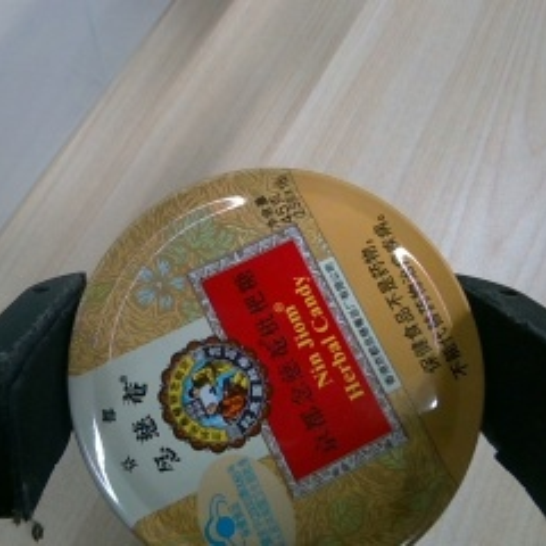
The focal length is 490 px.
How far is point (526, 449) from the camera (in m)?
0.074
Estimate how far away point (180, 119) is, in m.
0.169
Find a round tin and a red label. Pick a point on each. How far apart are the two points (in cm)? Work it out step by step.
Round tin: pixel (278, 369), depth ~ 7.5 cm
Red label: pixel (328, 419), depth ~ 7.4 cm
Gap across the image ~ 1.0 cm
Depth gap = 7.5 - 7.4 = 0.1 cm
Total distance = sqrt(gap across the image**2 + depth gap**2) = sqrt(1.0**2 + 0.1**2) = 1.0 cm
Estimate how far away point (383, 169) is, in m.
0.169
